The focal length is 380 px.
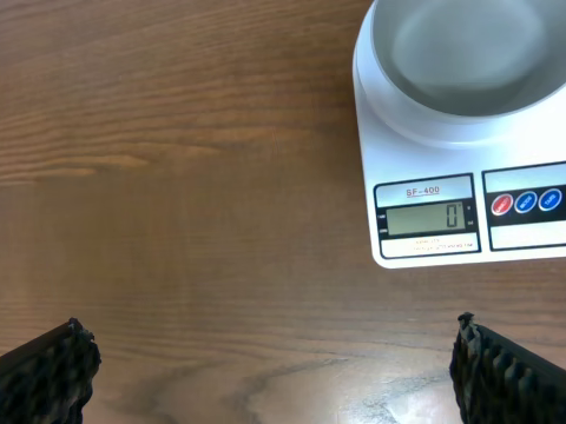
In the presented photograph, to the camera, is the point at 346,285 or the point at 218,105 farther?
the point at 218,105

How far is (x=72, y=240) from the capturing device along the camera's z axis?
1.225 feet

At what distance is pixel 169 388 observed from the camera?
33.0 cm

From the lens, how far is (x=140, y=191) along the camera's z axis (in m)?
0.359

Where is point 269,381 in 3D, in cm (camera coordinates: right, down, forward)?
(-1.1, 13.7, 30.8)

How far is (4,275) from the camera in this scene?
0.392m

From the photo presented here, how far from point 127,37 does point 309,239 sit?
27.8 cm

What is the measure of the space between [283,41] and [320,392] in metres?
0.295

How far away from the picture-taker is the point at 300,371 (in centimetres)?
30.3

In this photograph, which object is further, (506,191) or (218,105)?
(218,105)

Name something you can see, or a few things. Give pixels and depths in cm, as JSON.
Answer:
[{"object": "white scale", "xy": [390, 153], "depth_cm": 28.0}, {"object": "pale bowl", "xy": [480, 53], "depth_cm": 25.6}]

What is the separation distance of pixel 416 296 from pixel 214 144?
21.2cm

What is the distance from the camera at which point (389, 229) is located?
280 millimetres

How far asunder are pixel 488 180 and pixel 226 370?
0.249 meters

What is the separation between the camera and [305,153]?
32.1cm

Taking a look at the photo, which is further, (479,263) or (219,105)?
(219,105)

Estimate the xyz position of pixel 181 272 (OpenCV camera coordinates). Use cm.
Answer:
(-9.1, 5.4, 33.9)

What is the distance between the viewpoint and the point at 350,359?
0.294m
